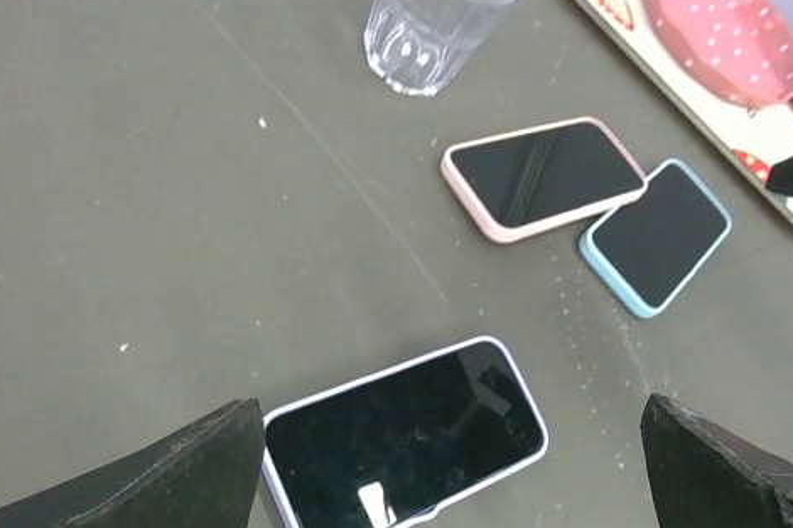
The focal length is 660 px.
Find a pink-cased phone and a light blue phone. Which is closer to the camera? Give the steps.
Pink-cased phone: at (501, 235), depth ≈ 40.8 cm
Light blue phone: at (652, 243), depth ≈ 47.3 cm
Comparison: 40.8 < 47.3
Closer: pink-cased phone
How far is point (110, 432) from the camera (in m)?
0.285
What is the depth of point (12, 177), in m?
0.312
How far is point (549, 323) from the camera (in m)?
0.418
